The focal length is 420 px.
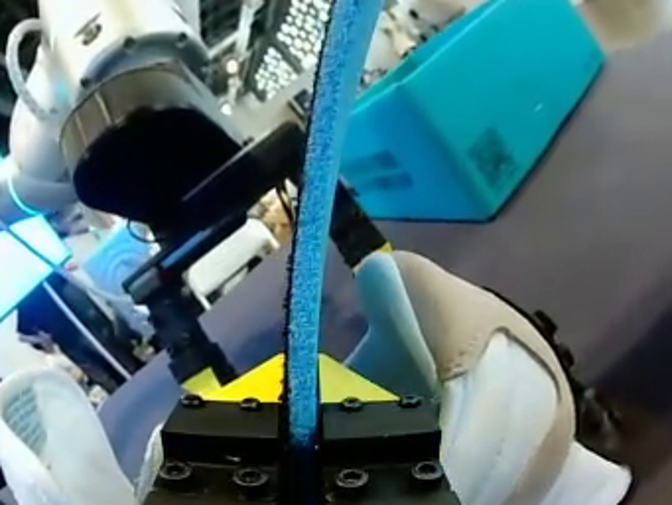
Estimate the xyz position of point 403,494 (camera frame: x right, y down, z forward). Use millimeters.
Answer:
(13, 45, 68)

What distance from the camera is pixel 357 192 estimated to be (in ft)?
1.792

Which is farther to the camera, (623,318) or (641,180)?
(641,180)

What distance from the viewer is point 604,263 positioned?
0.208 metres

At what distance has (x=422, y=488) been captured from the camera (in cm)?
6.9

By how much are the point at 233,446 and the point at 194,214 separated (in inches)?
5.67

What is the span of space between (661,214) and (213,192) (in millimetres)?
255

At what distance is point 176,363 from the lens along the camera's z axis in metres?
0.199

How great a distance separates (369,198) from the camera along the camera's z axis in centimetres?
53.2

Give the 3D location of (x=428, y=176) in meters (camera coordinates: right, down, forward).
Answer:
(0.087, -0.069, 0.376)

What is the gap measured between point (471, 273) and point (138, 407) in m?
0.572

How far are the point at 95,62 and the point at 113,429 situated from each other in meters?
0.630

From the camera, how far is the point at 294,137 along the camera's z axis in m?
0.193

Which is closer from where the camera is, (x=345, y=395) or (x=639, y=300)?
(x=345, y=395)

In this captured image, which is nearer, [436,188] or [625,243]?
[625,243]

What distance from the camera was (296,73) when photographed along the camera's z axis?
6883mm

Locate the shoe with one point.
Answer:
(493, 403)

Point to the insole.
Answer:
(341, 93)

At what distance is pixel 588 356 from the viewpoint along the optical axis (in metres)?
0.173
